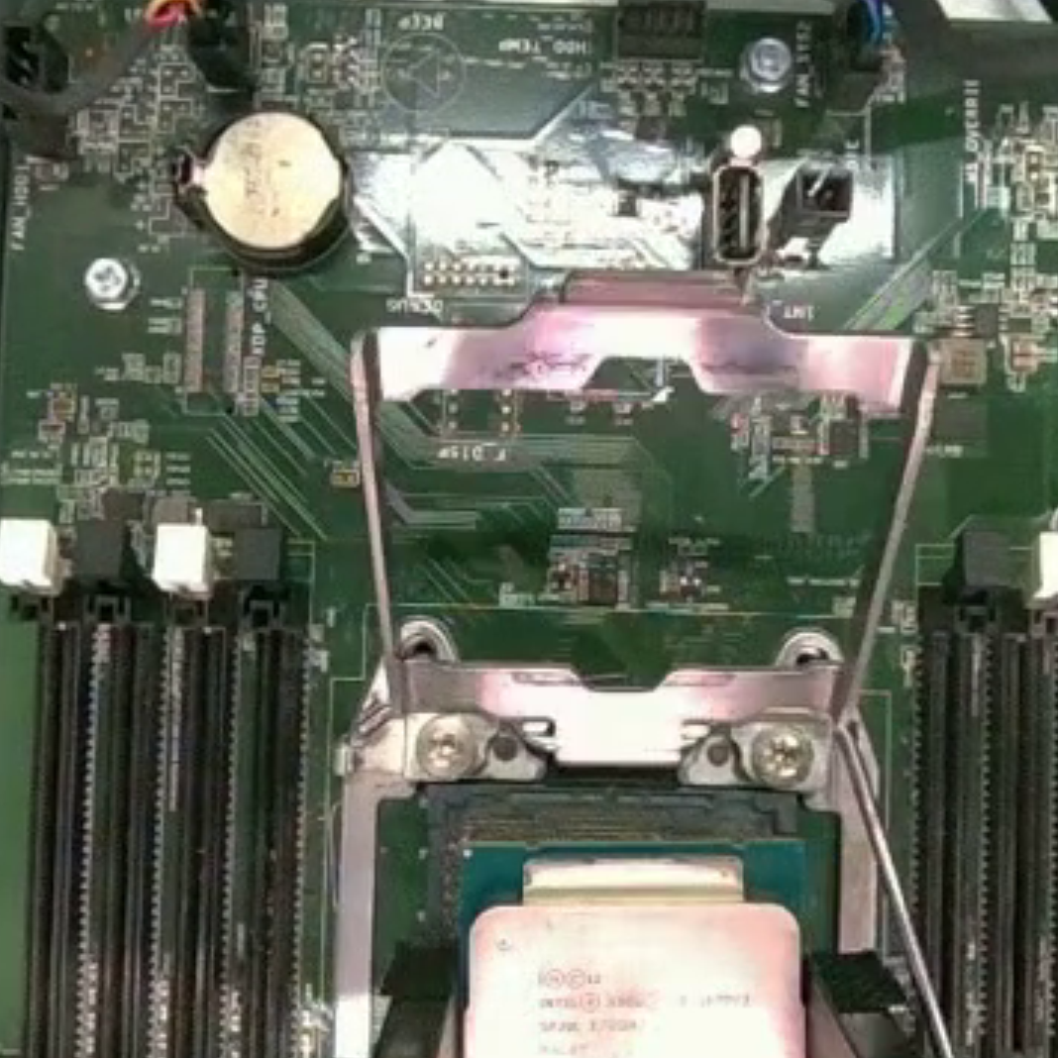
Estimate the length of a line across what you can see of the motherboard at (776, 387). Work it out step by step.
True span ≈ 14.0 cm
Edge pixels: (748, 1009), (794, 17)
Apparent span = √((794 − 748)² + (1009 − 17)²) = 993 px
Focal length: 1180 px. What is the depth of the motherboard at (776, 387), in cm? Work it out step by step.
Depth = focal length × true span ÷ apparent span = 1180 × 14.0 ÷ 993 = 16.6 cm
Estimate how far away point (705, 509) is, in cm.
17.2
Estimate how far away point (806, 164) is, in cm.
17.4
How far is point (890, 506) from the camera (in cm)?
17.0
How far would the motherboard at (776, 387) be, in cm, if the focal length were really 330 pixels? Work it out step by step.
Depth = focal length × true span ÷ apparent span = 330 × 14.0 ÷ 993 = 4.7 cm
